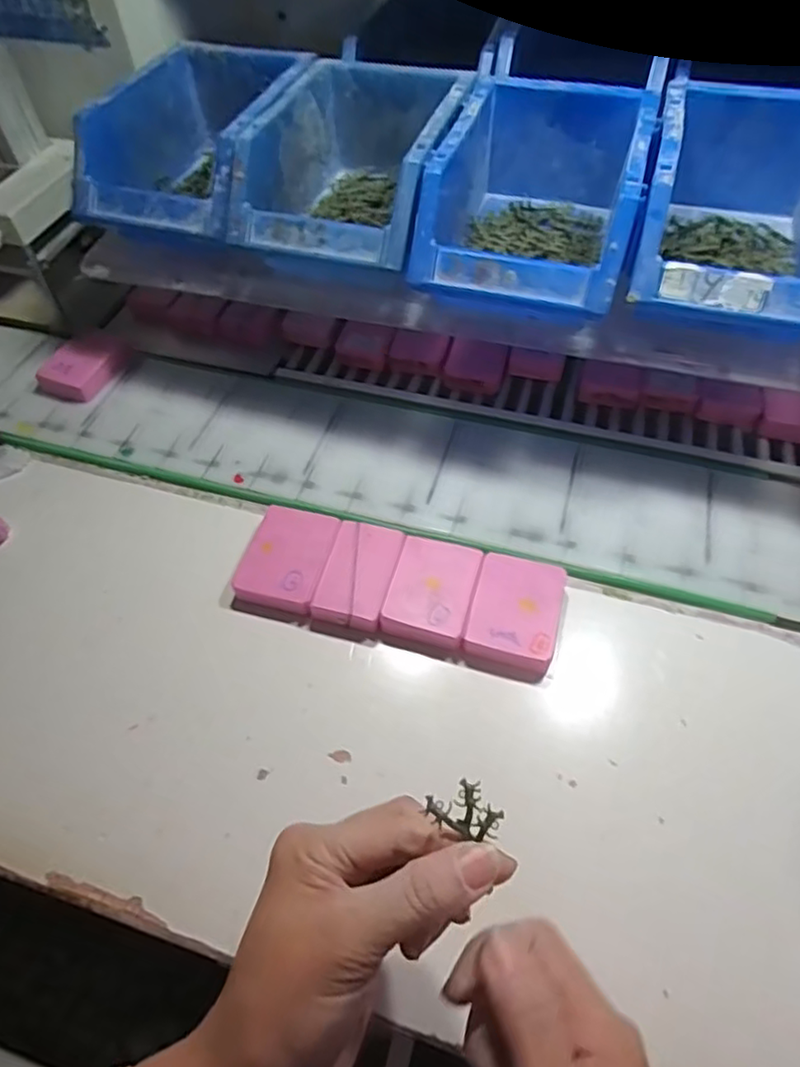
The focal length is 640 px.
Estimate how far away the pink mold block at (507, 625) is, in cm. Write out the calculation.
Endpoints: (530, 560), (501, 676)
Real size ≈ 7.5 cm
Apparent size = √((530 - 501)² + (676 - 560)²) = 120 px
Depth = focal length × real size / apparent size = 640 × 7.5 / 120 = 40.0 cm
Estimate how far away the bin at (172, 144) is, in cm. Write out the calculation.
Endpoints: (74, 215), (312, 56)
Real size ≈ 21.3 cm
Apparent size = √((312 - 74)² + (215 - 56)²) = 286 px
Depth = focal length × real size / apparent size = 640 × 21.3 / 286 = 47.7 cm
